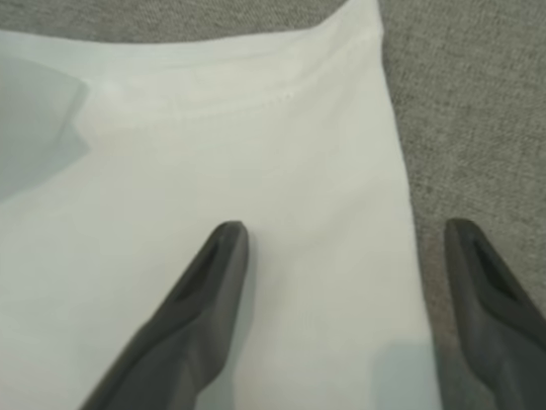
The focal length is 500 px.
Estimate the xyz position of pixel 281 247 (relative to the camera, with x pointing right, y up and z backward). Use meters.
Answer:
(0.002, -0.009, -0.105)

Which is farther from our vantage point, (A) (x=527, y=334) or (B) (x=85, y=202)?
(B) (x=85, y=202)

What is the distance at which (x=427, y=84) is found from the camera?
11.1 centimetres

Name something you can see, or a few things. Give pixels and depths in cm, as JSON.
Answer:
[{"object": "white sleeve", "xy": [135, 165], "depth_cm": 11.8}]

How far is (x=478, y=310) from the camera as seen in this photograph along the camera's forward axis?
3.10 inches

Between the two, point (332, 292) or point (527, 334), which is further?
point (332, 292)

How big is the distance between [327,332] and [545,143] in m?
0.06

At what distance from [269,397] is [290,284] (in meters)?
0.02

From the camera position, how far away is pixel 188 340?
79 millimetres

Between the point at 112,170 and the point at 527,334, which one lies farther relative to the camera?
the point at 112,170

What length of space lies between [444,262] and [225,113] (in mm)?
60

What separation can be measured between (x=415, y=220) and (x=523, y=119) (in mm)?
34

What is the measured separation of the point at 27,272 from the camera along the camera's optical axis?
0.362 feet

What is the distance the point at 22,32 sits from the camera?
13.3cm

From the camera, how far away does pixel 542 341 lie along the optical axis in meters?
0.07

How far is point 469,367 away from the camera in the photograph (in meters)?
0.08

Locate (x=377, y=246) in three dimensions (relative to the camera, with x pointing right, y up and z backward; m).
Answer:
(0.022, -0.009, -0.101)

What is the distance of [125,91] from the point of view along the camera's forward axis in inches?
4.88
